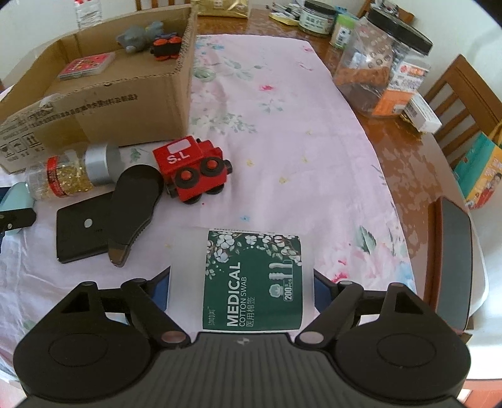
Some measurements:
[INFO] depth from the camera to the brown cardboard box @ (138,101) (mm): 155
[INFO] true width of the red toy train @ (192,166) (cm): 4.7
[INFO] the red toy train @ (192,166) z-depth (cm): 17.2
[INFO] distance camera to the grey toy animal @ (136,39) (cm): 23.7
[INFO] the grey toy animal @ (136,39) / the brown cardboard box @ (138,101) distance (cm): 19.6
